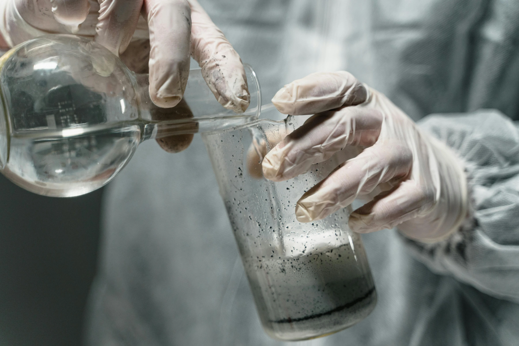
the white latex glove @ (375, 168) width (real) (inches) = 3.4
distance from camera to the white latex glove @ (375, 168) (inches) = 11.4
